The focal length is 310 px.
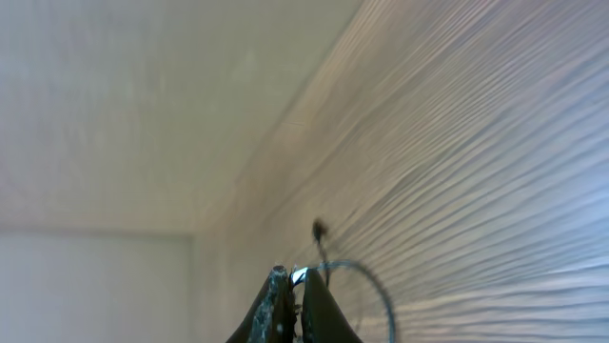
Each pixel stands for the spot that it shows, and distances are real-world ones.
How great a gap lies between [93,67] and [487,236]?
1.780ft

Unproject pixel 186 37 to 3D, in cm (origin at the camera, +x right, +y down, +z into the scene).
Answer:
(-16.2, -18.7, 43.4)

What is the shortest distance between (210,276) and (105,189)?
36.0 cm

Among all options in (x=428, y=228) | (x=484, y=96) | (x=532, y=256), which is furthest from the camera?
(x=428, y=228)

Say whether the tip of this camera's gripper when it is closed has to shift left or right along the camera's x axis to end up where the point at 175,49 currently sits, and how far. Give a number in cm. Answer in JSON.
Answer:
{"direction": "left", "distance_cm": 18.4}

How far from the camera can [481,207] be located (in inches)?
9.93

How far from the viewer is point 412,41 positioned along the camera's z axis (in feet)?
1.10

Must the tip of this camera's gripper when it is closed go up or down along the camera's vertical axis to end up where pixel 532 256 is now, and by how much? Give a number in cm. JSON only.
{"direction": "down", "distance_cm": 2.7}

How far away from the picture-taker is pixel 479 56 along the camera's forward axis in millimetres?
269

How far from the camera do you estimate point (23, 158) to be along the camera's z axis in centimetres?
61.2

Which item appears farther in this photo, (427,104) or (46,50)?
(46,50)

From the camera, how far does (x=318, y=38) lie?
469mm

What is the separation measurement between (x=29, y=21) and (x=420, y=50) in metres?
0.47

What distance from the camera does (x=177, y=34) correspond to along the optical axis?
0.43m

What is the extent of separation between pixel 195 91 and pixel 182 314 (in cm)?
81.6

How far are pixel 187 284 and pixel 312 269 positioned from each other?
0.79 metres

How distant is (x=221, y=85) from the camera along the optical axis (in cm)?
52.1

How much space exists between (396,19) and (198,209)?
773 millimetres

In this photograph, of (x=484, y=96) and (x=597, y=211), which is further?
(x=484, y=96)

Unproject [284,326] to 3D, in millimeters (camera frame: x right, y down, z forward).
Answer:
(-4, 31, 62)

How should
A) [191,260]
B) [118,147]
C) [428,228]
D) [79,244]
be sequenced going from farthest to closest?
[191,260]
[79,244]
[118,147]
[428,228]

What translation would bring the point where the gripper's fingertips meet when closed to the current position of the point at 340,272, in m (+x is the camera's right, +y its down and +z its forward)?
(0.049, 0.096, 0.300)

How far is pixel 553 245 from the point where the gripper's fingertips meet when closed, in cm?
20.6

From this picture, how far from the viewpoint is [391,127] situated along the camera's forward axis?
0.35 m

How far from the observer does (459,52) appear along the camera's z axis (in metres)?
0.29

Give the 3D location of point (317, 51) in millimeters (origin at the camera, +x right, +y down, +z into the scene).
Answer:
(25, -187, 490)
